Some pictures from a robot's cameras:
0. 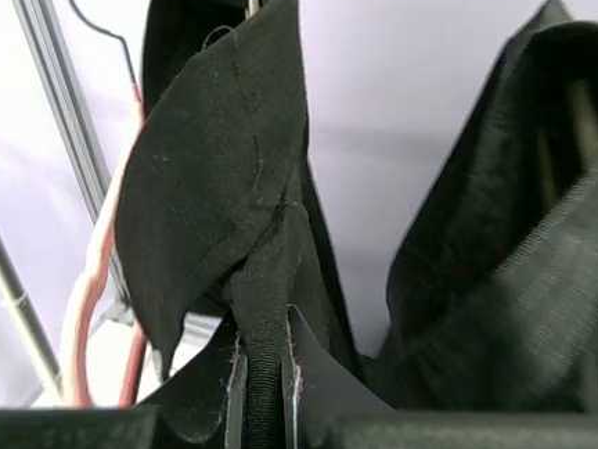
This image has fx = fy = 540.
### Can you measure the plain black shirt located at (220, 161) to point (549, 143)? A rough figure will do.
The direct distance between the plain black shirt located at (220, 161) and point (549, 143) works out to 0.21 m.

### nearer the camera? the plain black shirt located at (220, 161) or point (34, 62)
Between the plain black shirt located at (220, 161) and point (34, 62), the one closer to the camera is the plain black shirt located at (220, 161).

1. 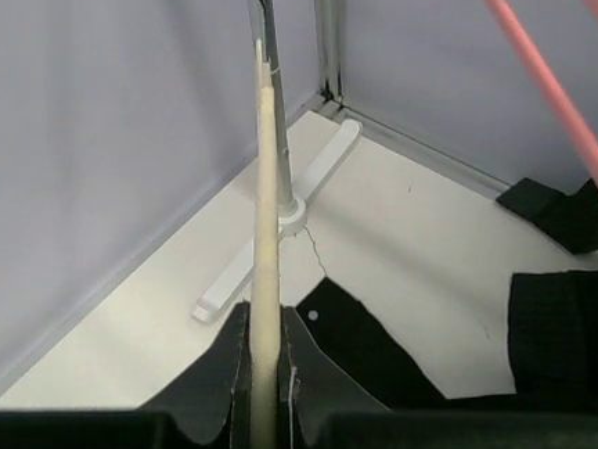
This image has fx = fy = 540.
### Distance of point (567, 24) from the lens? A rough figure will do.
From the lens, point (567, 24) is about 0.61 m away.

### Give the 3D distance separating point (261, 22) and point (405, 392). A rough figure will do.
Going straight from point (261, 22) to point (405, 392) covers 0.41 m.

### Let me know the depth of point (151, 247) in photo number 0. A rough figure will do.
The range from the camera to point (151, 247) in photo number 0 is 0.13 m.

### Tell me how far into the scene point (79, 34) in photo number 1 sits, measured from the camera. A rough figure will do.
Point (79, 34) in photo number 1 appears at a camera distance of 0.52 m.

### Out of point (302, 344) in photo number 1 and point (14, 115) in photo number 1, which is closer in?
In the comparison between point (302, 344) in photo number 1 and point (14, 115) in photo number 1, the closer to the camera is point (302, 344) in photo number 1.

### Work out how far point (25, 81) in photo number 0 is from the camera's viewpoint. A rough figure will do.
The camera is separated from point (25, 81) in photo number 0 by 0.63 m.

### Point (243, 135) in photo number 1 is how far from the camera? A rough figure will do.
From the lens, point (243, 135) in photo number 1 is about 0.81 m away.

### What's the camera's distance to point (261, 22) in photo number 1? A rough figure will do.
Point (261, 22) in photo number 1 has a depth from the camera of 0.49 m.

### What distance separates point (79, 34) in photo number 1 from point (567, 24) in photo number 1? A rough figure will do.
The 3D distance between point (79, 34) in photo number 1 and point (567, 24) in photo number 1 comes to 0.51 m.

